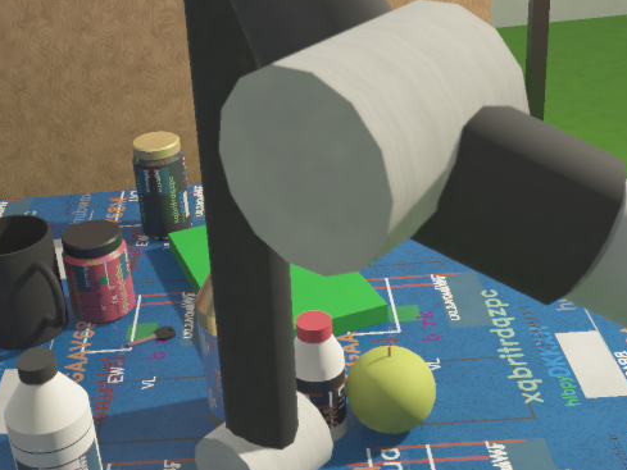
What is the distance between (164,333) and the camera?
100.4cm

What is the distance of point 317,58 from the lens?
0.890 feet

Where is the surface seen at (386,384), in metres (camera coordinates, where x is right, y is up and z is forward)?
(0.060, -0.124, 0.822)

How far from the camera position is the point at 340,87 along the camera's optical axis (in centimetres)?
26.0

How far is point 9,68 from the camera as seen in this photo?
1.519 m

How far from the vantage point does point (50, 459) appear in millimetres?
729

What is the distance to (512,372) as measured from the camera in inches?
36.62

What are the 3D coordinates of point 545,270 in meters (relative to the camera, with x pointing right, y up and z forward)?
(0.067, -0.010, 0.291)

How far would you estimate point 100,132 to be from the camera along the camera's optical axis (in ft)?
5.190

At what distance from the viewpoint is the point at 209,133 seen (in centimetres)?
53.9

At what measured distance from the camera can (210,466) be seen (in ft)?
2.188
